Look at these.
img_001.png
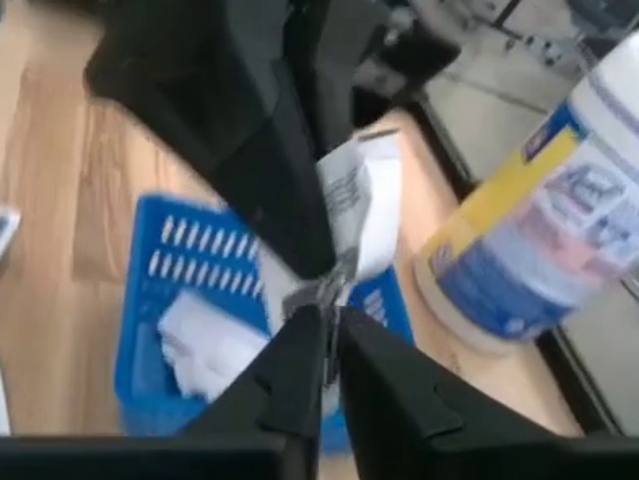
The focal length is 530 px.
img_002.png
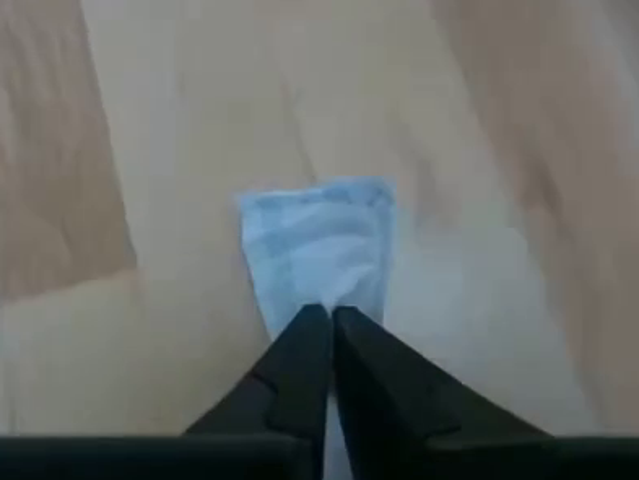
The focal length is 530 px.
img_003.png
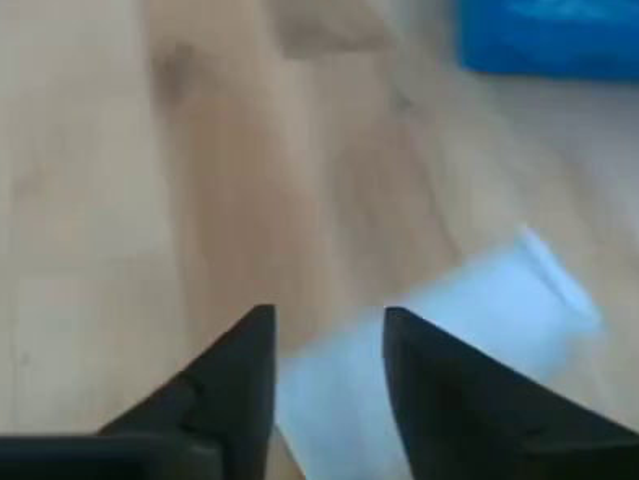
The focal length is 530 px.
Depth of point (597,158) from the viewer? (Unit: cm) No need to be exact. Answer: 17 cm
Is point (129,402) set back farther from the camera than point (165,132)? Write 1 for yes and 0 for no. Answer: 0
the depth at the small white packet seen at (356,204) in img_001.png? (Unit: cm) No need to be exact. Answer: 12 cm
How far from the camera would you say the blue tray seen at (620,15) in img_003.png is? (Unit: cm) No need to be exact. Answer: 15 cm
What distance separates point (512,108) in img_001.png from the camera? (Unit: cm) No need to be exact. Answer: 373 cm
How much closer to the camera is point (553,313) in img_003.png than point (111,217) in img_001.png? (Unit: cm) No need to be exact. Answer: 17 cm
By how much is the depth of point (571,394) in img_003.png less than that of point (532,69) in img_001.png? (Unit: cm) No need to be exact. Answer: 455 cm
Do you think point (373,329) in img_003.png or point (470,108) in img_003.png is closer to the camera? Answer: Point (373,329) in img_003.png
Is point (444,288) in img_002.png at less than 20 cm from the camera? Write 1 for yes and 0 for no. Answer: 1
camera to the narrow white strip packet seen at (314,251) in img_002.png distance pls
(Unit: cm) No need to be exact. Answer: 11 cm
